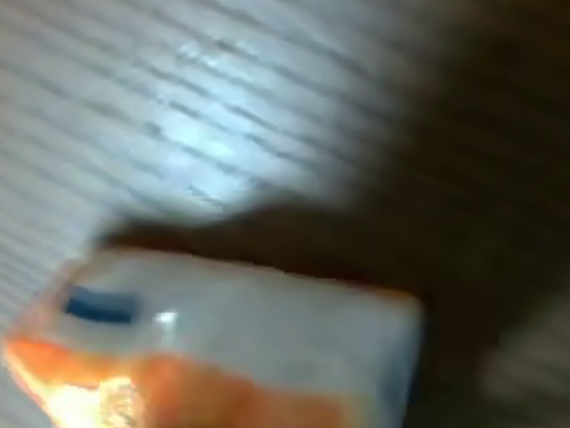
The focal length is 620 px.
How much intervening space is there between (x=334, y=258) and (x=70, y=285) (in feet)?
0.122

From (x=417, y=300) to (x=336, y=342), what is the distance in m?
0.016

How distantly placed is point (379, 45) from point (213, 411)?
0.047 meters

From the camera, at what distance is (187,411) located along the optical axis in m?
0.073

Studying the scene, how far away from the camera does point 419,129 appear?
0.076 meters

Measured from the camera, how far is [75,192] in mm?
93

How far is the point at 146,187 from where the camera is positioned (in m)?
0.089

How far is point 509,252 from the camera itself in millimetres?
80

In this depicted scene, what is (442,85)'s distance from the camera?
7.3 cm

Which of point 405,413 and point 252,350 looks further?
point 405,413

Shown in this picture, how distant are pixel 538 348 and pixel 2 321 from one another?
0.090m

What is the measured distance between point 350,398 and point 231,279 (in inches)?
0.92

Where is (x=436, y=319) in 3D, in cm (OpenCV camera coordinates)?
(2.1, 1.5, 8.7)

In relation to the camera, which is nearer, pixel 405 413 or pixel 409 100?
pixel 409 100

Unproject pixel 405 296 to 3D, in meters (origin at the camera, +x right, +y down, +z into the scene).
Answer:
(0.016, 0.011, 0.085)

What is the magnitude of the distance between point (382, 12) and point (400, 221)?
26 millimetres

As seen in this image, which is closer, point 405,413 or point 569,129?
point 569,129

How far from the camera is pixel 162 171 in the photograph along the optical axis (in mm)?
87

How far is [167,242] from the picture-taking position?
9.3 cm

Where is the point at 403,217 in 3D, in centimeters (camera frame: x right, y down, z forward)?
(1.5, 0.1, 8.1)

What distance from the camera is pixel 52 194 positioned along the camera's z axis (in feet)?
0.309
